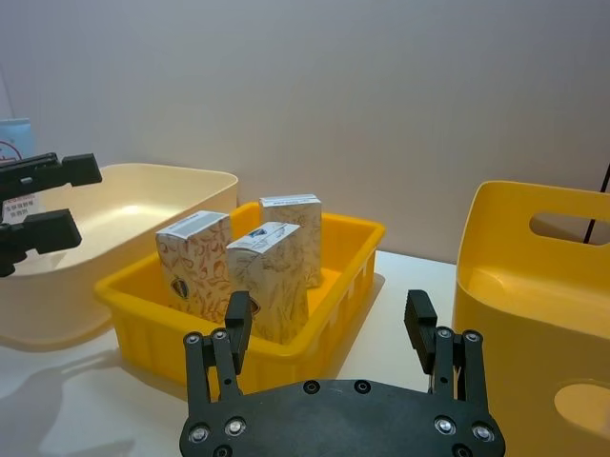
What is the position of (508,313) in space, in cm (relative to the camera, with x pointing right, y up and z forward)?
(10.2, -4.3, 18.8)

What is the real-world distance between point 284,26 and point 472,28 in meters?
0.222

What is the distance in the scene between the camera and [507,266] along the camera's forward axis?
45.2 centimetres

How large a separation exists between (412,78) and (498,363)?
0.341 meters

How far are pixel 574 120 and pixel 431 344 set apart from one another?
37.5cm

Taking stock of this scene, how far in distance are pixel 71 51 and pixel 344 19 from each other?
47.6 centimetres

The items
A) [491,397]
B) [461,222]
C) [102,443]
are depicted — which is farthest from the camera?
[461,222]

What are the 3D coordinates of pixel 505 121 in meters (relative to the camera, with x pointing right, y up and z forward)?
(0.222, 0.120, 0.415)

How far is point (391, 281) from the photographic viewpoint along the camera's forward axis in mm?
450

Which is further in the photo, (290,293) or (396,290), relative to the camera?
(396,290)

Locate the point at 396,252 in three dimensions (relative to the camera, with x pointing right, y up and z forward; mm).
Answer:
(126, -34, 522)

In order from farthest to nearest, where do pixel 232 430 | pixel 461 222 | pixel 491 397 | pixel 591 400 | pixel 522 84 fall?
pixel 461 222
pixel 522 84
pixel 591 400
pixel 491 397
pixel 232 430

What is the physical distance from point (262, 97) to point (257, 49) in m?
0.062

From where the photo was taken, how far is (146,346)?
0.939 ft

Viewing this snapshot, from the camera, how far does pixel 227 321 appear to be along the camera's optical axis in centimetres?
15.3

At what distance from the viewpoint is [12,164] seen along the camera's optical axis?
0.746 feet

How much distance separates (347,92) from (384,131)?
0.068 m

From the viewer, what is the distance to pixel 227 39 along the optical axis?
0.506 m

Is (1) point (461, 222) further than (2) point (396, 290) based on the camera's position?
Yes

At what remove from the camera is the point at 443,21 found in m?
0.403

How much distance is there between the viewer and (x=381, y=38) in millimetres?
432

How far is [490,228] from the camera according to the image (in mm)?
443

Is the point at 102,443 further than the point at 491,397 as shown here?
Yes
